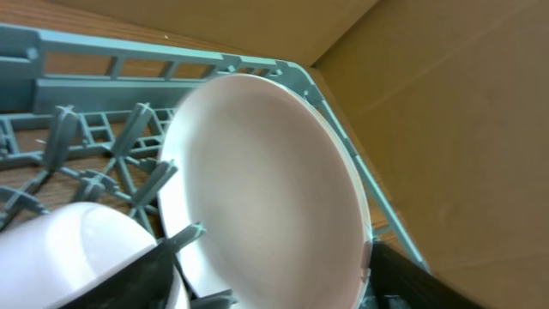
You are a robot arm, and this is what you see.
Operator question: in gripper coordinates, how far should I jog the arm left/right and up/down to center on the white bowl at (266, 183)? 0.6 cm to the left, 5.3 cm down
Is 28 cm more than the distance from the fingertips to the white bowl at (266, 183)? yes
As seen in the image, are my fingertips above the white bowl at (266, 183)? no
